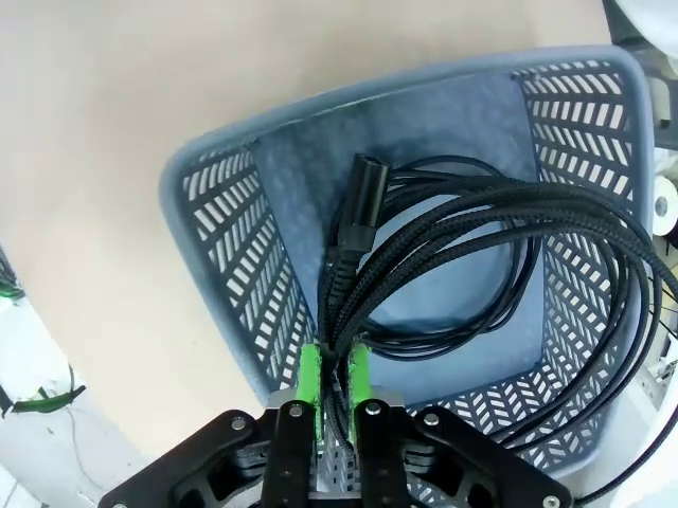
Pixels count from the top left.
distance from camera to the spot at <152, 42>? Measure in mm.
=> I'd estimate 220 mm.
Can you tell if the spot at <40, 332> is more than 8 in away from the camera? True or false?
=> true
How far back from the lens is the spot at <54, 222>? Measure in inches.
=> Approximately 11.0 in.
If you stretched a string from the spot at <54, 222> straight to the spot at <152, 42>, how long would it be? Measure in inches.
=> That's roughly 7.2 in.
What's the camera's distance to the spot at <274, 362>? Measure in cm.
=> Roughly 21.0 cm from the viewpoint.
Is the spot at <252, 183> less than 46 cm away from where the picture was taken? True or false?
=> true
